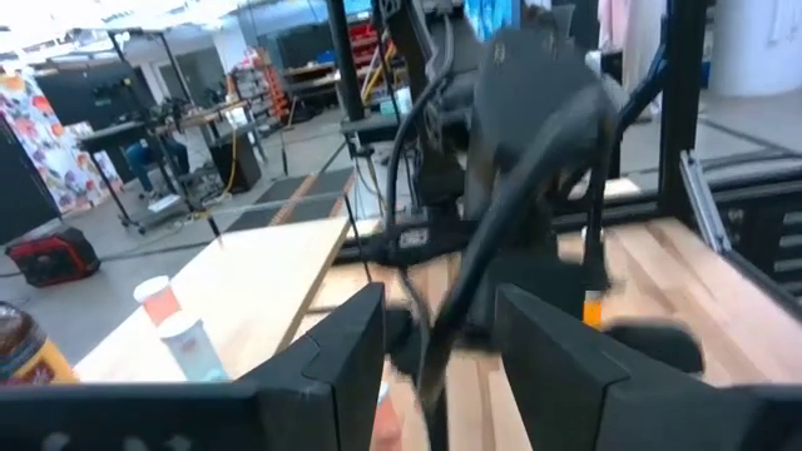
the white cap at x=152, y=287 left-right relation to gripper:
Left
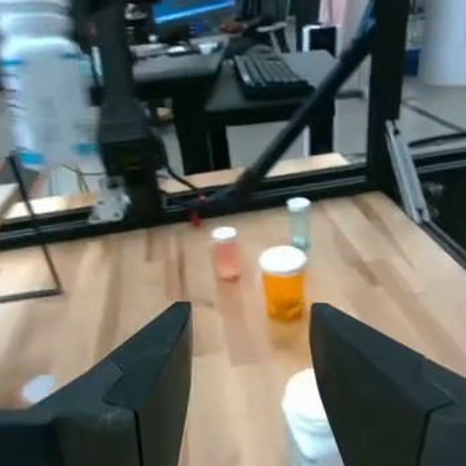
the white cap at x=281, y=259 left-right relation to gripper:
Right
